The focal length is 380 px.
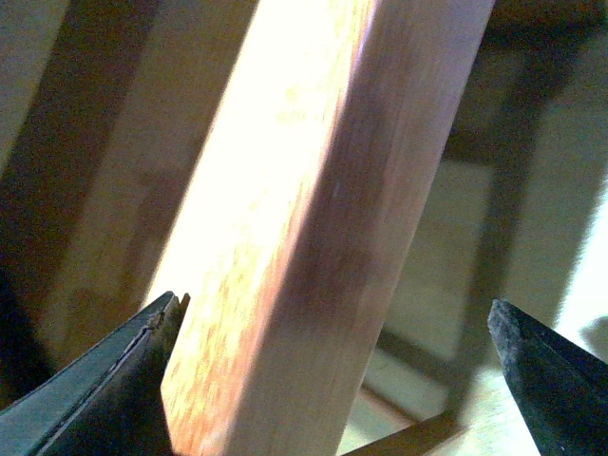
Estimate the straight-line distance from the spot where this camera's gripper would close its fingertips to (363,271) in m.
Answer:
0.021

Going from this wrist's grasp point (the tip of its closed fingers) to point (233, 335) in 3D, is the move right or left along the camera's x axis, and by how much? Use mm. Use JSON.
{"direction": "left", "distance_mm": 23}

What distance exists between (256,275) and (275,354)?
0.053 ft

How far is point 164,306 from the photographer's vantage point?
0.279 feet

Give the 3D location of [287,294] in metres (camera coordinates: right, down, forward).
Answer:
(-0.003, 0.011, 0.070)

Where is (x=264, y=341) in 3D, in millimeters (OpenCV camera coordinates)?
(-7, 20, 70)

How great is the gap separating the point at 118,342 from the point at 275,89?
6.2cm

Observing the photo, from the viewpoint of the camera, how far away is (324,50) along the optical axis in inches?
2.85

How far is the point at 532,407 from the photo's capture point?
8.6 cm

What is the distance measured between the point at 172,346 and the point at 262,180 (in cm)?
4.4

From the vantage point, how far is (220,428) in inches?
2.83

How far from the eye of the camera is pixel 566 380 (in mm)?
77

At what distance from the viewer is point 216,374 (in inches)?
2.96

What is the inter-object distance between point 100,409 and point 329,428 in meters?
0.052

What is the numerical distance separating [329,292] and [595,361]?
5.6 cm

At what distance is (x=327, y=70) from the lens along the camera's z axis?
0.232ft

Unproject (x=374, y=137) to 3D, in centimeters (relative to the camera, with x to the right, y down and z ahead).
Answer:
(1.4, -1.9, 7.7)

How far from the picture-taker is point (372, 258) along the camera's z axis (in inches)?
3.44

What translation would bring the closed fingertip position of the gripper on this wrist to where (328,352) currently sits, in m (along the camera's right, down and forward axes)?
(-0.003, 0.005, -0.018)

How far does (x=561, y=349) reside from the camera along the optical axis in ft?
0.263

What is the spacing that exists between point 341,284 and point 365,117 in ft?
0.113

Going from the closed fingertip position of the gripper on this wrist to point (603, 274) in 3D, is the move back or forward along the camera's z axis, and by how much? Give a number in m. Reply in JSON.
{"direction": "forward", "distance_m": 0.447}
